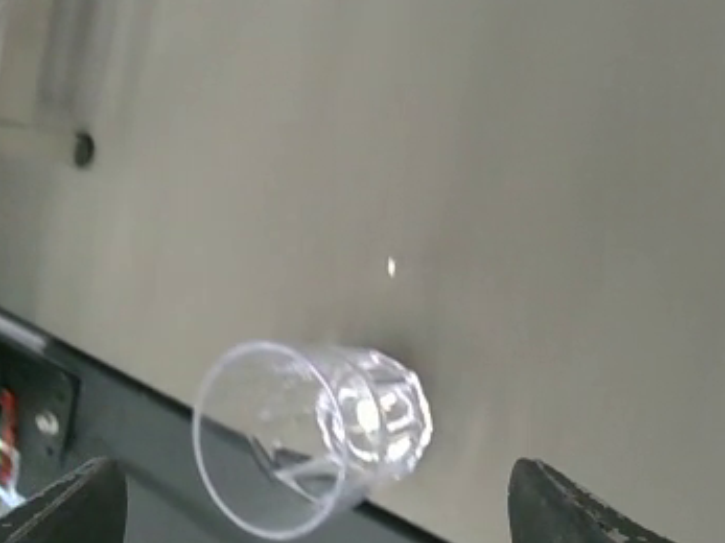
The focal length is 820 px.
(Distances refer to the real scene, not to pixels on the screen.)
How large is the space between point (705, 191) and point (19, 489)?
487mm

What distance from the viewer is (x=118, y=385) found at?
0.518m

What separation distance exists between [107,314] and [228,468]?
7.84 inches

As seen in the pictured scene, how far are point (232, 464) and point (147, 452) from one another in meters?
0.149

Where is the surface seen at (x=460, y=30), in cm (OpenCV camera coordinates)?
(4.6, -11.2, 39.9)

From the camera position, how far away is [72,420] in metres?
0.536

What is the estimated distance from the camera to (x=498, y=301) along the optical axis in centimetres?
38.3

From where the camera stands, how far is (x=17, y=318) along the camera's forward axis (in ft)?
1.905

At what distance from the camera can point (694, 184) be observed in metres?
0.340

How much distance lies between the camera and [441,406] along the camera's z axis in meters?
0.398

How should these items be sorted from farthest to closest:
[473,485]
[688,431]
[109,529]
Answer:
[473,485], [688,431], [109,529]

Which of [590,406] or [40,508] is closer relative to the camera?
[40,508]

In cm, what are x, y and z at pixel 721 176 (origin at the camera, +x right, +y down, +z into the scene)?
(14.3, -3.7, 33.5)

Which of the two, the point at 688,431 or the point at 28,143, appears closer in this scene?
the point at 688,431

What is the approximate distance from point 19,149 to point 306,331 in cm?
21.5

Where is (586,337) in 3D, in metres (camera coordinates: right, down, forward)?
(0.098, 0.029, 0.361)

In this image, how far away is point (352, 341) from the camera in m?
0.426

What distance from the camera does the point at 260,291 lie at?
1.510 ft

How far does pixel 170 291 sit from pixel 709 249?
304 mm

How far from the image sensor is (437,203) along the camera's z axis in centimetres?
40.2

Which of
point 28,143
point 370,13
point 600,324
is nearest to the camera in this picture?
point 600,324

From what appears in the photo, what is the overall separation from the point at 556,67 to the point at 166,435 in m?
0.304

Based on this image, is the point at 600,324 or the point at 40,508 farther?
the point at 600,324
